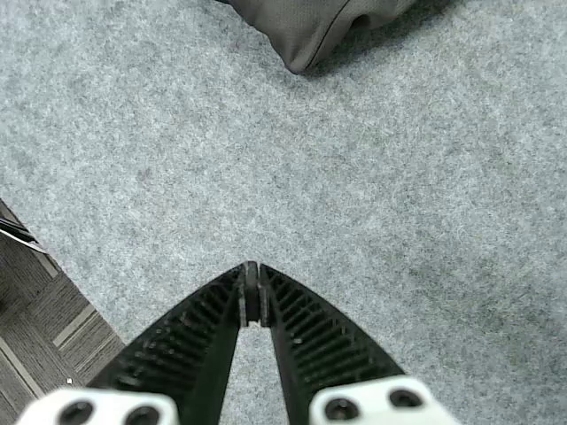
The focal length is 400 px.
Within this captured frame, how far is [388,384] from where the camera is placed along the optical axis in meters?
0.08

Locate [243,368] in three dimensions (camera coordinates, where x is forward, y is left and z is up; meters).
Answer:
(0.236, 0.017, -0.093)

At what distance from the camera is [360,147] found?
0.704 ft

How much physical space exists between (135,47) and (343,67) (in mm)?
124

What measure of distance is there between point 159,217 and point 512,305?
19.7cm

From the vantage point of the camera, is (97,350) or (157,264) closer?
(157,264)

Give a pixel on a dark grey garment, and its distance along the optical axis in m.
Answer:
(328, 21), 0.202 m

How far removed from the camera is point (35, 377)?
132.6 cm

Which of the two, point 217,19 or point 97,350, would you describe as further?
point 97,350

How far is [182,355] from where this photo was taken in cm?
9.3

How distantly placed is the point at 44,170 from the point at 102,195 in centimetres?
4.5

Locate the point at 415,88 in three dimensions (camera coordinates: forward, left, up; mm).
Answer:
(206, -73, 61)

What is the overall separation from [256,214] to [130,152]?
87 millimetres

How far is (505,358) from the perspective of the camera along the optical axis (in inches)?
7.98

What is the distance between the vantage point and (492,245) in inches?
7.95

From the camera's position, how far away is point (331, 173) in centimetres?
21.9

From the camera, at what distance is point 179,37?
0.23 m

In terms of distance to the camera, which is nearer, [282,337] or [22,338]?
[282,337]
